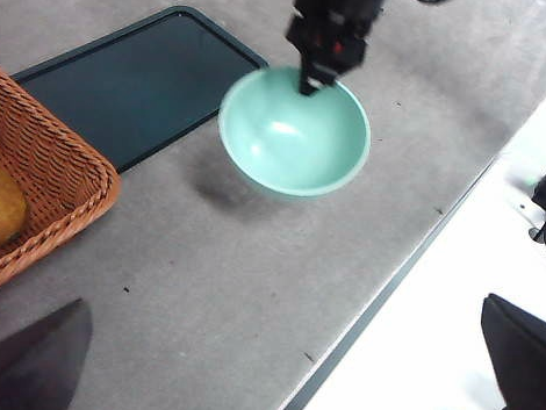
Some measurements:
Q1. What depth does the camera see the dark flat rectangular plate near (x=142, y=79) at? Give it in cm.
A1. 57.9

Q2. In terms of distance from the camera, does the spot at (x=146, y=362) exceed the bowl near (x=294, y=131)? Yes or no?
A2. no

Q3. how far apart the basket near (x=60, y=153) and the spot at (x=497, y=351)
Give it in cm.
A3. 40.4

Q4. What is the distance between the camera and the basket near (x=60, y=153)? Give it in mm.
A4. 442

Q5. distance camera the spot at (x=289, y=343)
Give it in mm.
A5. 435

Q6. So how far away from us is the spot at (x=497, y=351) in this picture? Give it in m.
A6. 0.113

